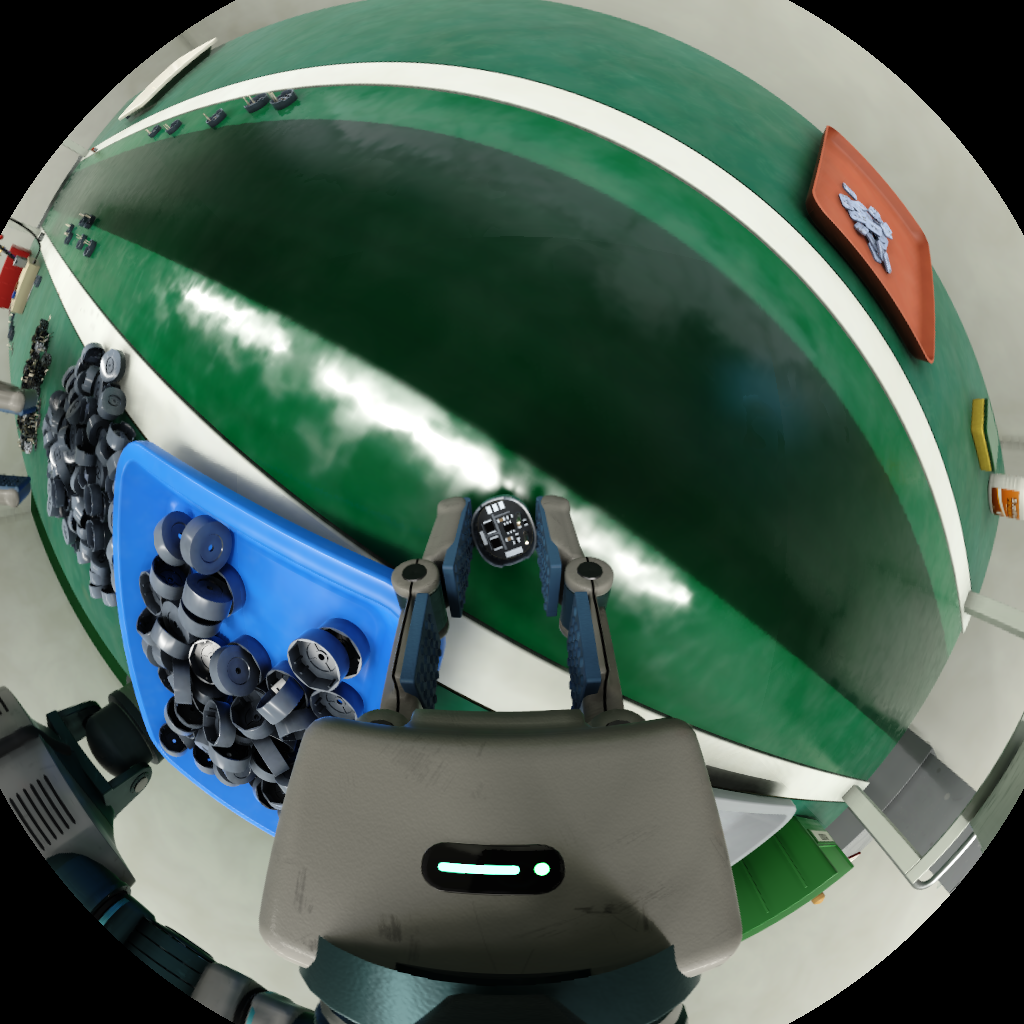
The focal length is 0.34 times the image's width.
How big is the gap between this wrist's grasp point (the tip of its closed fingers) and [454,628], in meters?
0.07

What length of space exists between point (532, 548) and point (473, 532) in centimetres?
2.5

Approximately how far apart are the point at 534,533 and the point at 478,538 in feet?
0.08

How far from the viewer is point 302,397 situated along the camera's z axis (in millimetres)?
167

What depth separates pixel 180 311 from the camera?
154 mm

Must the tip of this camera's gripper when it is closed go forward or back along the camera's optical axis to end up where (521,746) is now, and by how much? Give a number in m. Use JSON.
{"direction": "back", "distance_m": 0.089}

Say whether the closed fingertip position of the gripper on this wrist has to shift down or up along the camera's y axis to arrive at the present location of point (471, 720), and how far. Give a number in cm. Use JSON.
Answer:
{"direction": "down", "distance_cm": 2.6}

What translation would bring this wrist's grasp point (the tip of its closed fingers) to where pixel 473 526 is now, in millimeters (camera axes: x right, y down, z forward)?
(-12, -6, 6)

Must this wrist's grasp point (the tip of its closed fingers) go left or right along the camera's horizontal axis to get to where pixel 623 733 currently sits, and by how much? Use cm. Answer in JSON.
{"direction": "right", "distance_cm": 2.1}

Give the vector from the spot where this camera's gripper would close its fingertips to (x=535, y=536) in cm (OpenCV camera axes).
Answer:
(1.3, -0.2, 0.6)

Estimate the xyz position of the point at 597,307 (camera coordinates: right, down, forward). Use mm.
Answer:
(45, -109, 161)

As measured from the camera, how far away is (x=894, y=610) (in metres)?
0.19

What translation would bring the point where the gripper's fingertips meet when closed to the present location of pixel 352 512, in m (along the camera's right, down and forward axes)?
(-0.083, -0.011, 0.040)

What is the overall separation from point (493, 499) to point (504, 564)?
0.091ft

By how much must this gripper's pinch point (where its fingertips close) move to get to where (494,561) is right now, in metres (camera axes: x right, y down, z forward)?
(-0.004, 0.009, 0.011)

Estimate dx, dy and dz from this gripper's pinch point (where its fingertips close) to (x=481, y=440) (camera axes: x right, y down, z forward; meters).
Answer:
(-0.012, -0.047, 0.035)

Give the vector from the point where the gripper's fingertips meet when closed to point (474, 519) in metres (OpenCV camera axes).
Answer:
(-0.012, -0.009, 0.006)

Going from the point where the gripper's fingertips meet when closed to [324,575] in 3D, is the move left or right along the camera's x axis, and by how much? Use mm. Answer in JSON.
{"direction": "left", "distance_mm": 78}

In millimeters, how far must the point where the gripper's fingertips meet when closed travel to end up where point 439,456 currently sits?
63

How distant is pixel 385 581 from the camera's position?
13.5 cm
